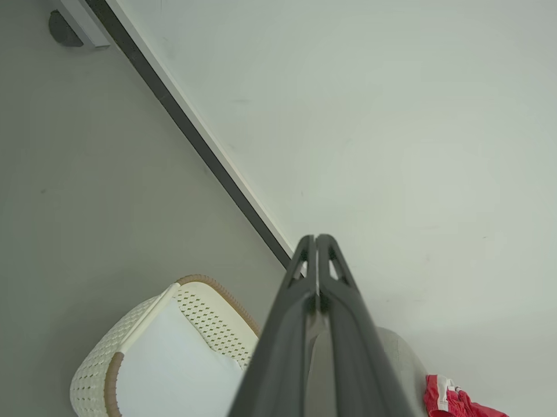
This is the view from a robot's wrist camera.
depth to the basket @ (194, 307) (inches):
21
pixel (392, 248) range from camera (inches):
32
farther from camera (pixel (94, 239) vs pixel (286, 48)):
pixel (286, 48)
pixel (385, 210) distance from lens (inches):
29
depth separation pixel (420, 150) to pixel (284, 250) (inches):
10
